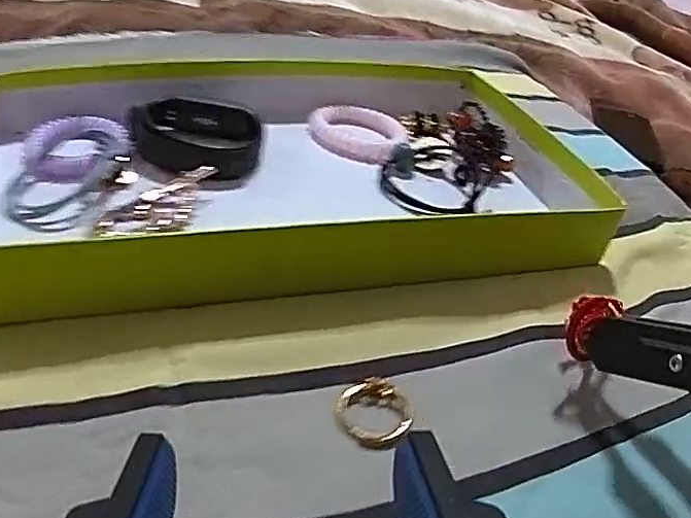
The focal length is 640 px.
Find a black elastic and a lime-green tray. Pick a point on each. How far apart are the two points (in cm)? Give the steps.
Black elastic: at (162, 137), depth: about 27.5 cm
Lime-green tray: at (35, 277), depth: about 19.2 cm
Gap in the image plane: about 6.8 cm
Depth gap = 27.5 - 19.2 = 8.3 cm
Straight-line distance = sqrt(gap in the image plane^2 + depth gap^2) = sqrt(6.8^2 + 8.3^2) = 10.7 cm
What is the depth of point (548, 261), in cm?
26.1
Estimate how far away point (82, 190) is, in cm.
25.0
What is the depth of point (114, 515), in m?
0.091
